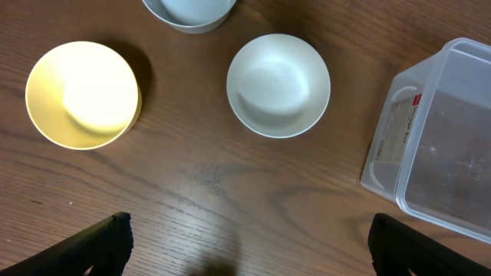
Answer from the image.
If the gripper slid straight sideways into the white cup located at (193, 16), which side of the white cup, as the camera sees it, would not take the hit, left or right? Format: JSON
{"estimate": "left"}
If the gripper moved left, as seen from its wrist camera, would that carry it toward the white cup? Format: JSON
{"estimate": "yes"}
